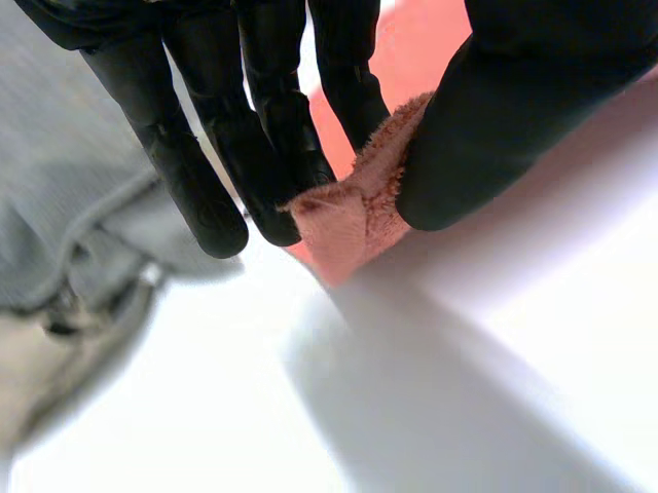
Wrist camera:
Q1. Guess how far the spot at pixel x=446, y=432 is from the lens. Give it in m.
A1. 0.206 m.

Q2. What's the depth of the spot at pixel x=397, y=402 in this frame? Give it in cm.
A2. 22.6 cm.

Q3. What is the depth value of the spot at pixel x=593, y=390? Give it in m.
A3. 0.190 m.

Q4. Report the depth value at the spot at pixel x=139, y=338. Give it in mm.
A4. 344 mm.

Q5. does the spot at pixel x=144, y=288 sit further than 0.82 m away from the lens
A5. No.

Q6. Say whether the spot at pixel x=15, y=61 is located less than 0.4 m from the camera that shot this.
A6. No.

